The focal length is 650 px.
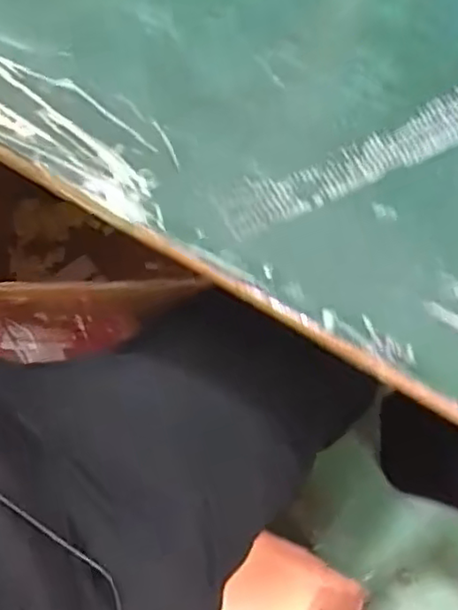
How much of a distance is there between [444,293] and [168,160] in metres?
0.18

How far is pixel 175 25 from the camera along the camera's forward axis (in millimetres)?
450

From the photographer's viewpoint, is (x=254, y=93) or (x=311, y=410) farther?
(x=311, y=410)

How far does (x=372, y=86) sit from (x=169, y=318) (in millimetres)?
262

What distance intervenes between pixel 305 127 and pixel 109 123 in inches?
4.87

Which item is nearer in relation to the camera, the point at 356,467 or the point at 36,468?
the point at 36,468

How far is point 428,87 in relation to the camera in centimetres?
44.3

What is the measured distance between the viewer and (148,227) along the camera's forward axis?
0.39 metres

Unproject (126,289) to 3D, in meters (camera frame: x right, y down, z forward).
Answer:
(-0.091, -0.013, 0.567)

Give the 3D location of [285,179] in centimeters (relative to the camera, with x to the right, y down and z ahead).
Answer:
(3.3, -7.6, 40.4)

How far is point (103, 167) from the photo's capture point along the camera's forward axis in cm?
39.6

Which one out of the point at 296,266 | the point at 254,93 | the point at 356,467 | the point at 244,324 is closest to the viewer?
the point at 296,266

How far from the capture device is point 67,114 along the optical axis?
40.7 centimetres

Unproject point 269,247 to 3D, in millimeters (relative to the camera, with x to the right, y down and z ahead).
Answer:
(23, -33, 391)

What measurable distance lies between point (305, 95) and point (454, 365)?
19.6cm

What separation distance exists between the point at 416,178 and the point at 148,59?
7.62 inches

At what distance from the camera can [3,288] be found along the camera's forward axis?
55.9 cm

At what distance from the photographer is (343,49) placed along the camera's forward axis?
1.469ft

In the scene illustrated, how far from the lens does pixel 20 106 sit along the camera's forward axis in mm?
408

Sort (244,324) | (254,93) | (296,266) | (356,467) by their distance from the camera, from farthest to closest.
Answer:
(356,467), (244,324), (254,93), (296,266)

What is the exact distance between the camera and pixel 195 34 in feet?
1.47

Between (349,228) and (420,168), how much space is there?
65 millimetres

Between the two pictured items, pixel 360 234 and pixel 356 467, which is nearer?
pixel 360 234
